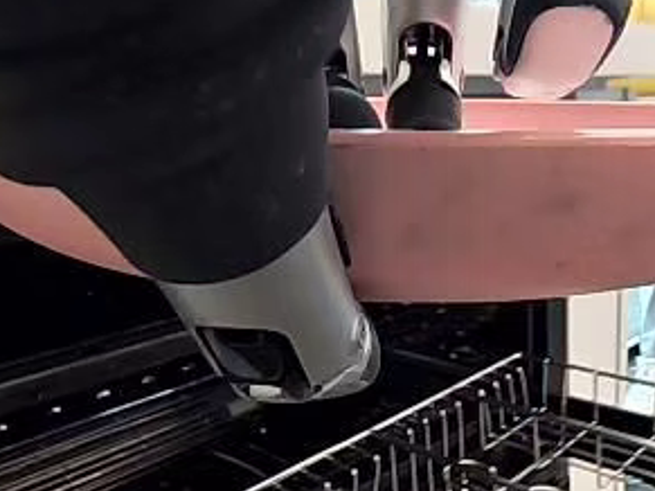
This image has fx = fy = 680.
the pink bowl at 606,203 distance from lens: 9.2 centimeters
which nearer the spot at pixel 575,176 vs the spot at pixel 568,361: The spot at pixel 575,176
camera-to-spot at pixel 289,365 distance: 9.7 centimeters
